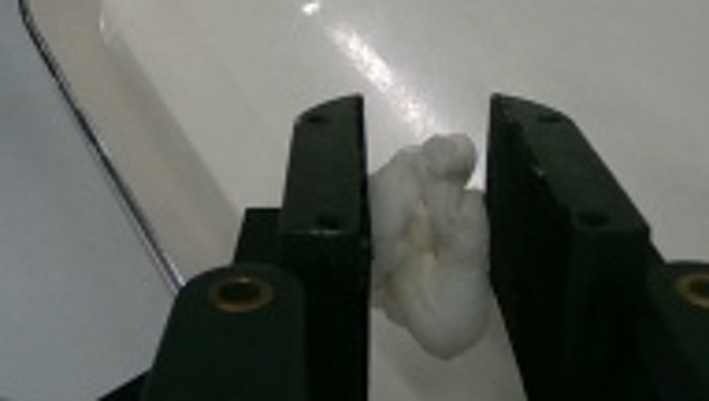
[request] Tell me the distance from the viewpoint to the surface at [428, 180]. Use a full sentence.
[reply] The surface at [428, 180] lies at roughly 4 in from the camera.
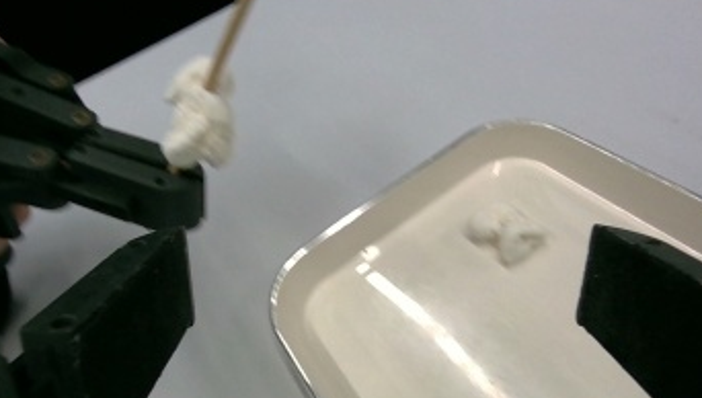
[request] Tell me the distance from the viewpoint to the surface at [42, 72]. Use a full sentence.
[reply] The surface at [42, 72] lies at roughly 6 in from the camera.
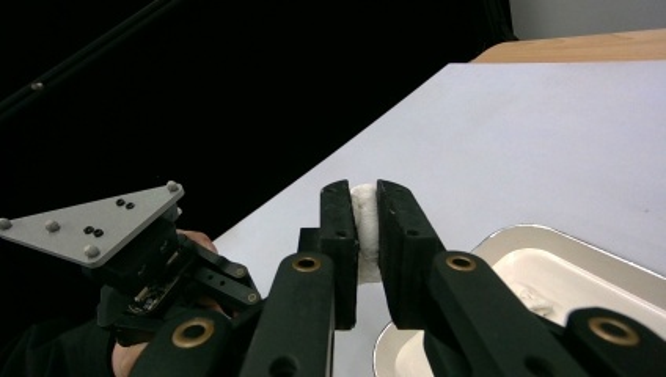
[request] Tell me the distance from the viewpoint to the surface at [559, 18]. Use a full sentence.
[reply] The surface at [559, 18] lies at roughly 40 in from the camera.
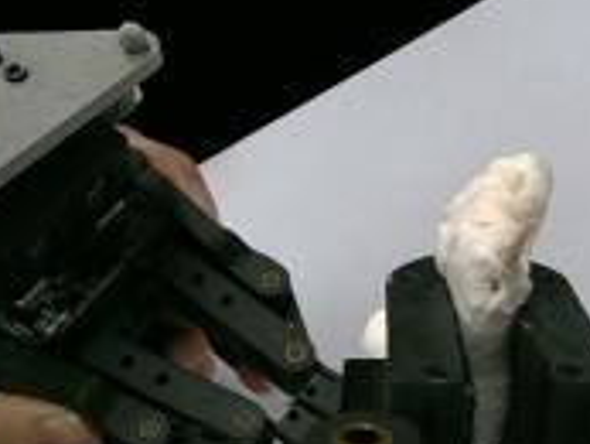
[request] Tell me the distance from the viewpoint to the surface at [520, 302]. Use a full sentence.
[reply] The surface at [520, 302] lies at roughly 4 in from the camera.
